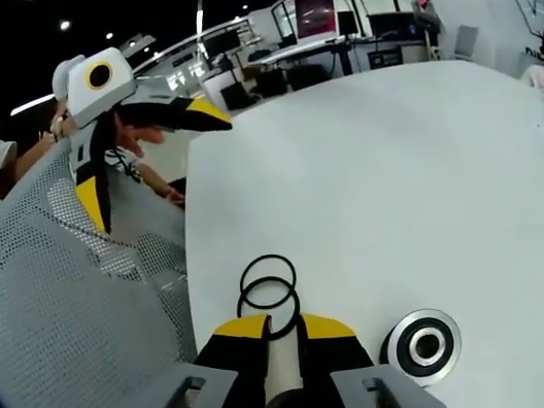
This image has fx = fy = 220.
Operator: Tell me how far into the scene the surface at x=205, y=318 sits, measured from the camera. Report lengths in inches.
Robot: About 5.6 in.
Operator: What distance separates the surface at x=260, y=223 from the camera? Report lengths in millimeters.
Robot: About 197 mm.
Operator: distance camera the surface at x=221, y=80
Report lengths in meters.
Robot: About 3.063 m.
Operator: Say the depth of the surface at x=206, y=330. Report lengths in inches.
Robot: About 5.3 in.
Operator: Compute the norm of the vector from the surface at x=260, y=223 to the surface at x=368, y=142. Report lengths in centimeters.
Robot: About 16.0 cm.
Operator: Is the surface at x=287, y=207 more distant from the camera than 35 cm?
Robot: No.
